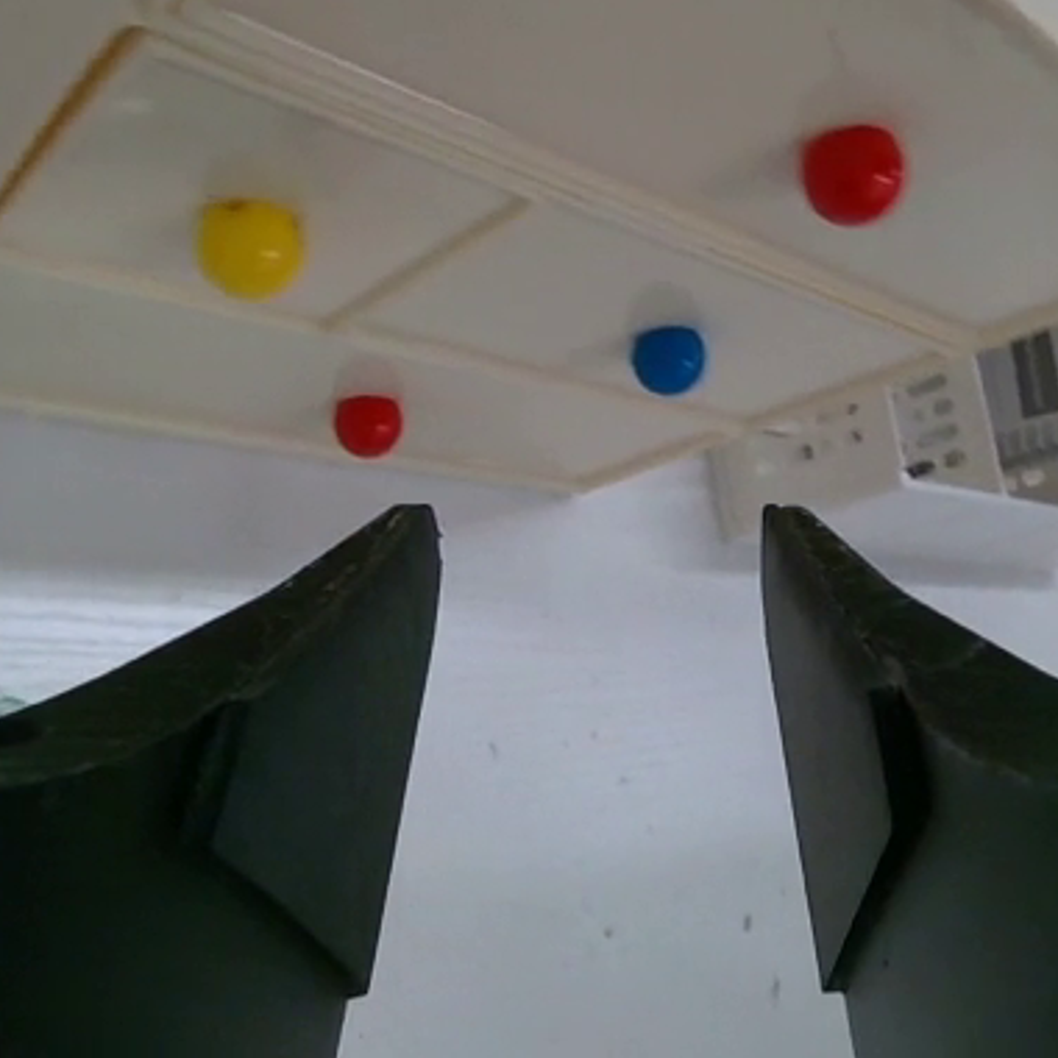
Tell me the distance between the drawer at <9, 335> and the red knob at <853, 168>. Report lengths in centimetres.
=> approximately 18.0 cm
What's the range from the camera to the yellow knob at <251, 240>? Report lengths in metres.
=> approximately 0.191 m
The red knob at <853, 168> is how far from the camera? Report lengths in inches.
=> approximately 7.5 in
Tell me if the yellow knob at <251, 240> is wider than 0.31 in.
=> yes
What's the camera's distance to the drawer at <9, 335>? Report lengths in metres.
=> approximately 0.233 m
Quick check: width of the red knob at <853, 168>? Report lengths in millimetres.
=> approximately 18 mm
